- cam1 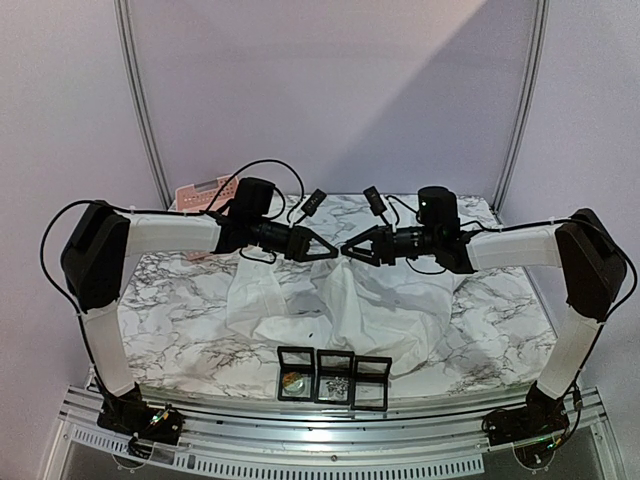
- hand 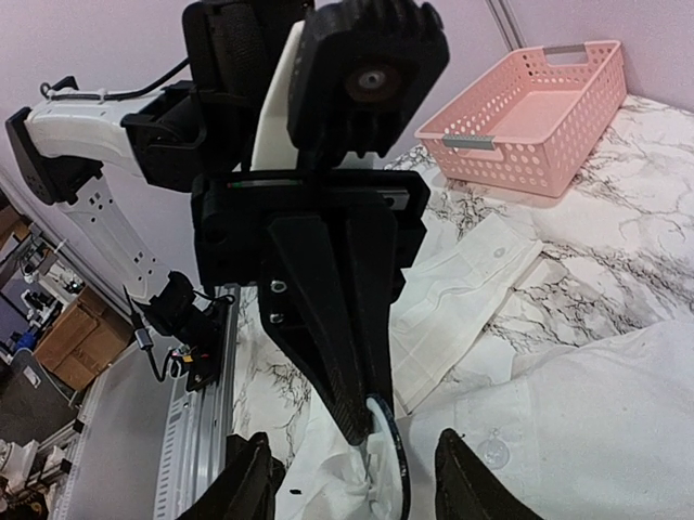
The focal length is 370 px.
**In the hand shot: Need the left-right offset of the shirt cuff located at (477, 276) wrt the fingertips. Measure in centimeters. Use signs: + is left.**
-12.6

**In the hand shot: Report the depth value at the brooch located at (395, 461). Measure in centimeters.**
9.3

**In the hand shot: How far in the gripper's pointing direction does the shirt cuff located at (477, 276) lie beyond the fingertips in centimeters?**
24.3

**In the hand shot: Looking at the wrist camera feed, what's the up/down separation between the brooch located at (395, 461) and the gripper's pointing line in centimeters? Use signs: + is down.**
0.4

